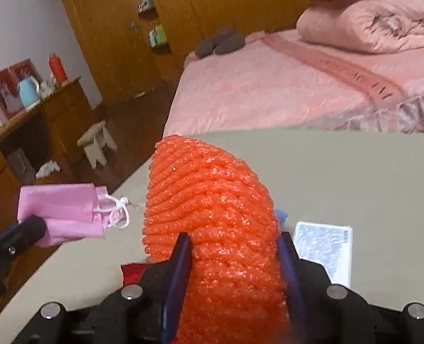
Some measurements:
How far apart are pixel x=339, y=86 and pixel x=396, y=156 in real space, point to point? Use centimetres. 48.7cm.
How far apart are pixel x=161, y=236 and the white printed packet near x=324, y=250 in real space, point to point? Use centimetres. 15.1cm.
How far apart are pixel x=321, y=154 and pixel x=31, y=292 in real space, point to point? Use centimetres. 51.3cm.
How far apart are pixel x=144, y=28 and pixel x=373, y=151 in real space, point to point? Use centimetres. 335.6cm.
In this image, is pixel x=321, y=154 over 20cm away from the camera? Yes.
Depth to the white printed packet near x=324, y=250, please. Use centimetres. 22.4cm.
